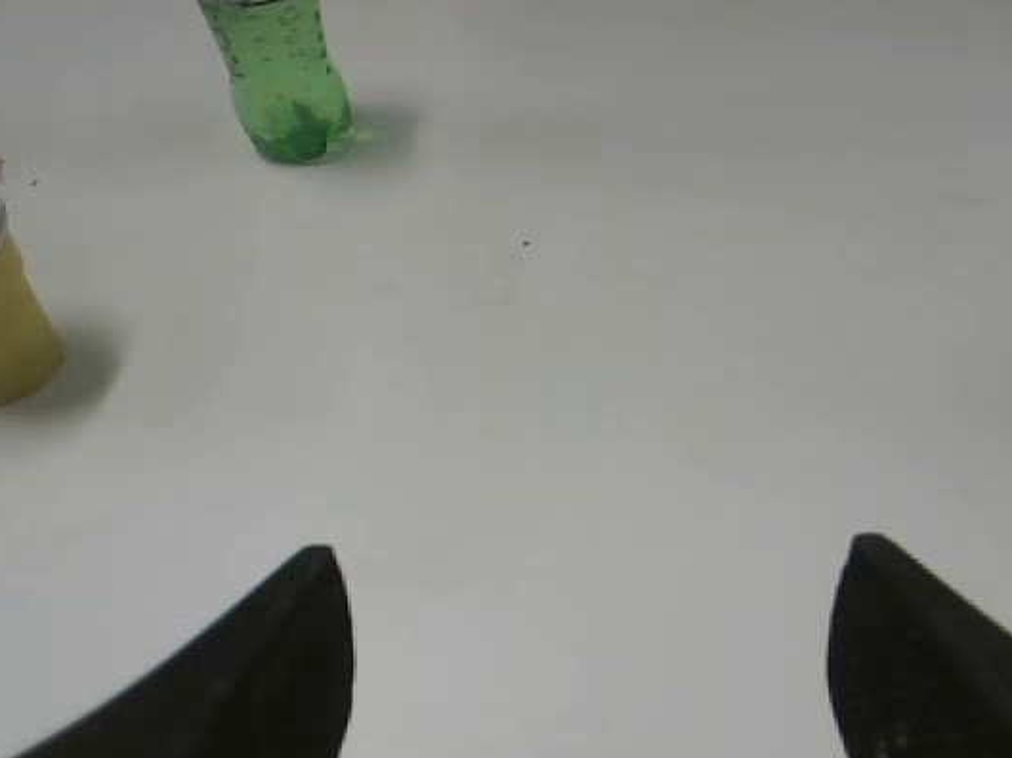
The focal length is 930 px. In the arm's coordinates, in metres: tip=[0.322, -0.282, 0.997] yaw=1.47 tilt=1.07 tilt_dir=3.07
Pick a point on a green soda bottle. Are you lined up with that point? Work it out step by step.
Green soda bottle: pixel (279, 79)
Going straight down, the gripper lands: below the image
Offset right in the image ≈ -0.161 m
Offset up in the image ≈ 0.374 m
Image right, in the arm's axes = (cos(yaw), sin(yaw)) = (cos(1.47), sin(1.47)) = (0.101, 0.995)
Image up, in the arm's axes = (-sin(yaw), cos(yaw)) = (-0.995, 0.101)
Move = offset right × image right + offset up × image up = -0.161 × (0.101, 0.995) + 0.374 × (-0.995, 0.101) = (-0.388, -0.122) m
Goal = tip + move = (0.322, -0.282) + (-0.388, -0.122) = (-0.066, -0.404) m
Length of the move = √((-0.388)² + (-0.122)²) = 0.407 m
Lined up (within 0.02 m)? 0.407 ≥ 0.02, so no
